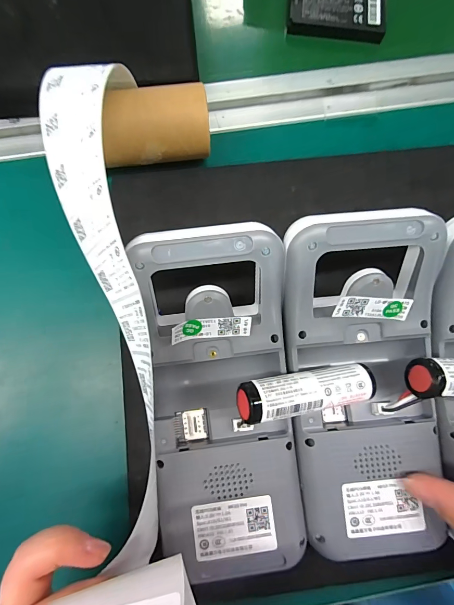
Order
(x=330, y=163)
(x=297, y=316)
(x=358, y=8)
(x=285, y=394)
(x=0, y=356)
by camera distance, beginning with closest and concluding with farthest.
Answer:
(x=285, y=394) < (x=297, y=316) < (x=0, y=356) < (x=330, y=163) < (x=358, y=8)

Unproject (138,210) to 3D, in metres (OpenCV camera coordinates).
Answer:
(-0.057, -0.059, 0.205)

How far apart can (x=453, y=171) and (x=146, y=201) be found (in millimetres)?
204

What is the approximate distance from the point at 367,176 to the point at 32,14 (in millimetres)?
247

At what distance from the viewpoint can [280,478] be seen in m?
0.167

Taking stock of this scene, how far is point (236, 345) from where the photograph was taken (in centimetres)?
16.8

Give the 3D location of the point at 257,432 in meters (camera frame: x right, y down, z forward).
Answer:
(0.016, 0.068, 0.176)

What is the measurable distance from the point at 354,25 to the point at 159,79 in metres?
0.165

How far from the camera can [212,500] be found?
16.3cm

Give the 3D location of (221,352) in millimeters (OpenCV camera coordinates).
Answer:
(-3, 25, 169)

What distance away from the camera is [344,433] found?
17.1 centimetres

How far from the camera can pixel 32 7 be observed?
0.204 meters

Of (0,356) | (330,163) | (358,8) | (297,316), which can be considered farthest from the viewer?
(358,8)

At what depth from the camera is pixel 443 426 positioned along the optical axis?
0.588ft

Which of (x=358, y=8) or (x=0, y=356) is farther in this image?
(x=358, y=8)

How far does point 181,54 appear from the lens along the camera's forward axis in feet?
0.661

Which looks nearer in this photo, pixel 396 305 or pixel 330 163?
pixel 396 305

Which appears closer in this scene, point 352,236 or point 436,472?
point 352,236

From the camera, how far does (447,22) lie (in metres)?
0.392

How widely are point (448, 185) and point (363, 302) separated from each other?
5.04 inches

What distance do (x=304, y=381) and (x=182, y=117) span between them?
0.160 metres

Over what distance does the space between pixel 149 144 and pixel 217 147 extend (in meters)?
0.054

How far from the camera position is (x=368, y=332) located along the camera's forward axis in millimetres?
175
